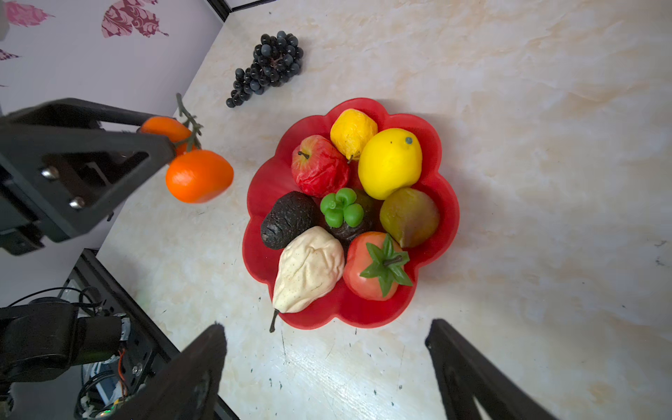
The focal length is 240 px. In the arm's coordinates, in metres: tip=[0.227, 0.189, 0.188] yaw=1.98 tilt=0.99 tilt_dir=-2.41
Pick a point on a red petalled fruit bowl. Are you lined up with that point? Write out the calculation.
Red petalled fruit bowl: at (365, 314)
Going straight down, the gripper lands at: (403, 330)
Gap right in the picture: about -0.025 m
Gap up in the picture: about 0.013 m
Picture right, in the arm's axes = (cos(yaw), sin(yaw)) = (cos(1.98), sin(1.98)) = (-0.398, 0.917)
Picture up, in the arm's axes = (-sin(yaw), cos(yaw)) = (-0.917, -0.398)
Move = gap right * picture right + gap up * picture up = -0.025 * (-0.398, 0.917) + 0.013 * (-0.917, -0.398) = (-0.002, -0.028) m
Goal = tip + move = (0.227, 0.189) + (-0.002, -0.028) = (0.225, 0.161) m
Length of the move = sqrt((-0.002)^2 + (-0.028)^2) = 0.028 m
Lined up (within 0.02 m)? 0.028 >= 0.02, so no
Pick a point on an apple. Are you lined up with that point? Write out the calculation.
Apple: at (320, 169)
Going straight down, the gripper lands at: (403, 330)
Gap right in the picture: about -0.061 m
Gap up in the picture: about 0.155 m
Picture right, in the arm's axes = (cos(yaw), sin(yaw)) = (cos(1.98), sin(1.98)) = (-0.398, 0.917)
Picture up, in the arm's axes = (-sin(yaw), cos(yaw)) = (-0.917, -0.398)
Move = gap right * picture right + gap up * picture up = -0.061 * (-0.398, 0.917) + 0.155 * (-0.917, -0.398) = (-0.118, -0.118) m
Goal = tip + move = (0.227, 0.189) + (-0.118, -0.118) = (0.109, 0.071) m
Length of the move = sqrt((-0.118)^2 + (-0.118)^2) = 0.167 m
Lined up (within 0.02 m)? 0.167 >= 0.02, so no
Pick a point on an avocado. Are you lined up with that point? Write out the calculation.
Avocado: at (295, 213)
Going straight down, the gripper lands at: (403, 330)
Gap right in the picture: about -0.096 m
Gap up in the picture: about 0.111 m
Picture right, in the arm's axes = (cos(yaw), sin(yaw)) = (cos(1.98), sin(1.98)) = (-0.398, 0.917)
Picture up, in the arm's axes = (-sin(yaw), cos(yaw)) = (-0.917, -0.398)
Move = gap right * picture right + gap up * picture up = -0.096 * (-0.398, 0.917) + 0.111 * (-0.917, -0.398) = (-0.064, -0.132) m
Goal = tip + move = (0.227, 0.189) + (-0.064, -0.132) = (0.163, 0.057) m
Length of the move = sqrt((-0.064)^2 + (-0.132)^2) = 0.147 m
Lined up (within 0.02 m)? 0.147 >= 0.02, so no
